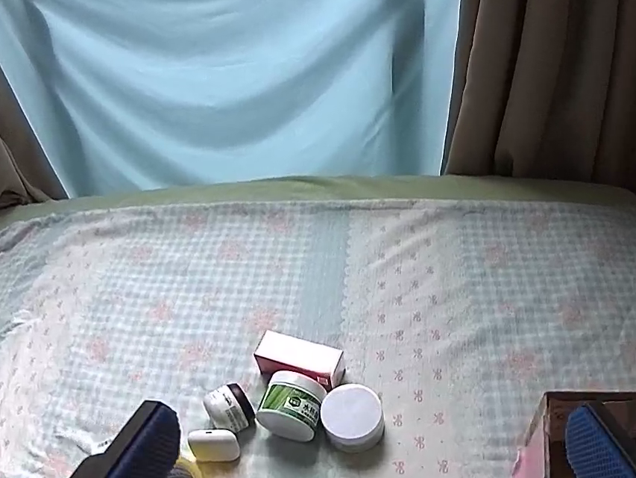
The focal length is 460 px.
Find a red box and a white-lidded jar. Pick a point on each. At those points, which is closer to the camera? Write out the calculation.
Red box: at (300, 354), depth ≈ 54.8 cm
White-lidded jar: at (353, 416), depth ≈ 48.7 cm
Compare the depths: 48.7 < 54.8
Closer to the camera: white-lidded jar
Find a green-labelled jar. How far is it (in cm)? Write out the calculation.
Pixel: (288, 405)
Edge pixels: (262, 398), (319, 412)
Apparent size = √((319 - 262)² + (412 - 398)²) = 59 px
Physical size ≈ 6.5 cm
Distance = focal length · physical size / apparent size = 460 · 6.5 / 59 = 50.7 cm
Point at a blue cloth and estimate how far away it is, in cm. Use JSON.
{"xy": [221, 50], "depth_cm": 90.5}
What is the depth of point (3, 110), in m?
0.847
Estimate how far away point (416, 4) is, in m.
0.840
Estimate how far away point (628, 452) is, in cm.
8.6
